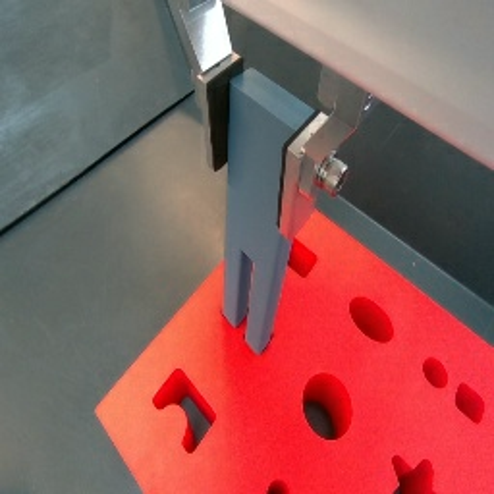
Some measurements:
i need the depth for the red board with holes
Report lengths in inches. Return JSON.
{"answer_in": 8.7}
